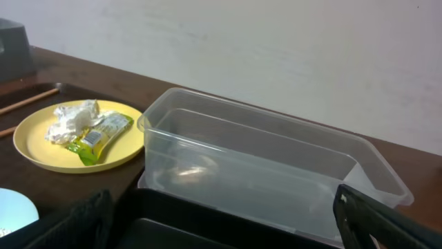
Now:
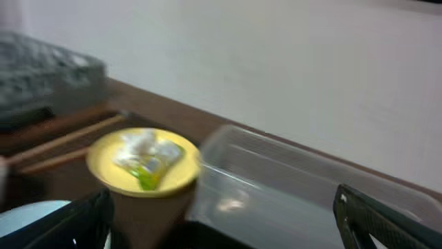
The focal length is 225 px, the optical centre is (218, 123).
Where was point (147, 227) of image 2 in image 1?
hidden
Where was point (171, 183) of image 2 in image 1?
[118, 155]
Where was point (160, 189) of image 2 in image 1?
[105, 162]
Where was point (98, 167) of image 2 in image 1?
[28, 147]
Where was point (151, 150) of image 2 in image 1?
[91, 122]
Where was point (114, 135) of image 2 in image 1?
[47, 110]
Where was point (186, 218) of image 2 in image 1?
[136, 187]
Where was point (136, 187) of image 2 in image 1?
[76, 164]
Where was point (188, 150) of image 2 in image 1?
[135, 118]
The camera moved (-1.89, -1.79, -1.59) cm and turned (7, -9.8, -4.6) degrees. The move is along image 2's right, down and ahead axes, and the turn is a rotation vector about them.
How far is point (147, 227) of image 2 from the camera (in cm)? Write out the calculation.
In image 1: hidden, so can't triangulate
Estimated depth ≈ 28.4 cm
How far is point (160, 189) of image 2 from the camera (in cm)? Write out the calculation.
In image 1: (105, 162)
Lens distortion: small
With the camera's turn undone = (105, 162) rotated by (-7, 9.8, 4.6) degrees = (144, 180)
Shift in x = 144 − 160 = -16 px
Pixels from centre = 144 − 218 = -74 px
Depth = (focal length × move right − pixels from centre × move ahead) / shift = (225 × (-1.89) − (-74) × (-1.59)) / (-16) = (-425.25 − 117.66) / (-16) = -542.91 / (-16) = 33.9 cm
